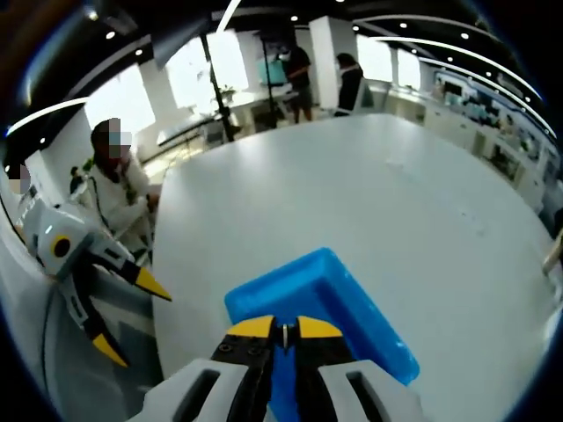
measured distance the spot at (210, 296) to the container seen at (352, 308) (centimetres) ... 18.4
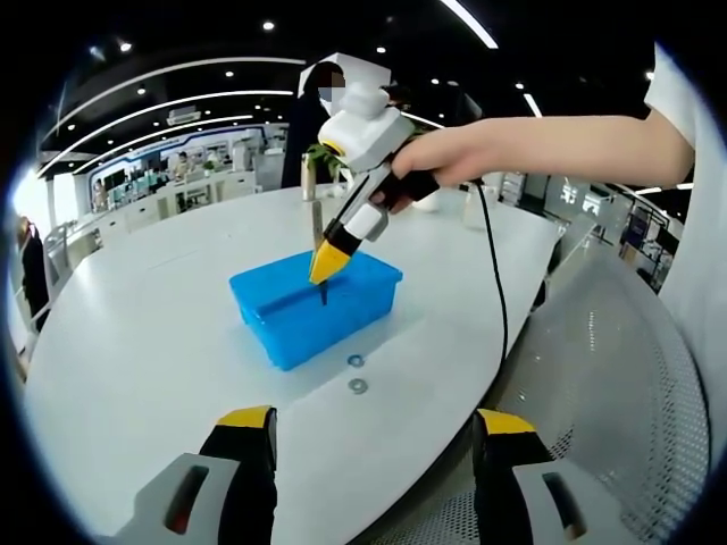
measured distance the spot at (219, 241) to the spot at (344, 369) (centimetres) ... 46.9
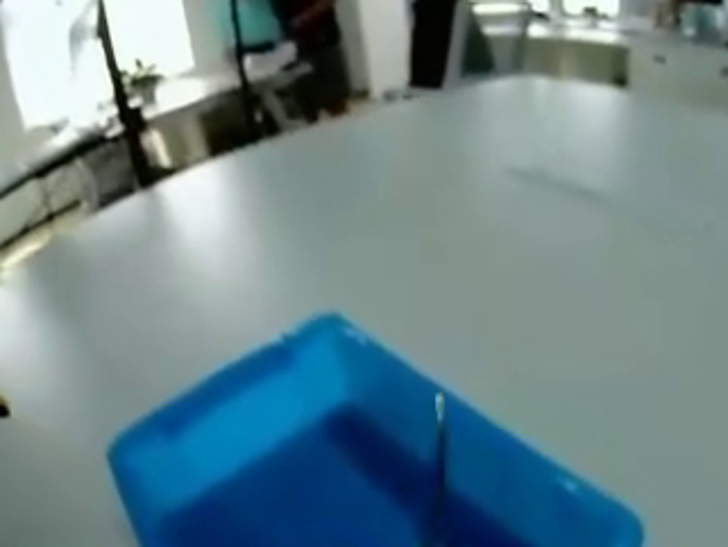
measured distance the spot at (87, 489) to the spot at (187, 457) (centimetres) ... 9.4
